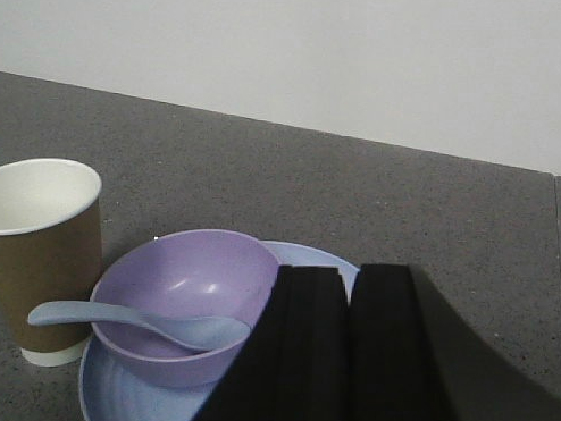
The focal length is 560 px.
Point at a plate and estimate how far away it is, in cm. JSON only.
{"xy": [127, 412], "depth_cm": 36.7}
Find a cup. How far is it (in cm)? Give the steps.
Position in the image: (42, 200)
Edge pixels: (43, 159), (43, 365)
Size in the image = 365 − 159 = 206 px
Physical size ≈ 14.9 cm
Distance from the camera = focal length × physical size ÷ size in the image = 560 × 14.9 ÷ 206 = 40.5 cm
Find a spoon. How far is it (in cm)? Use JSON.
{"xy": [193, 333], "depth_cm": 42.6}
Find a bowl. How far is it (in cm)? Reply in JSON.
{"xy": [198, 271], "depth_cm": 45.9}
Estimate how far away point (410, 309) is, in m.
0.10
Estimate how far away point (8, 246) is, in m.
0.34
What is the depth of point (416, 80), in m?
0.69
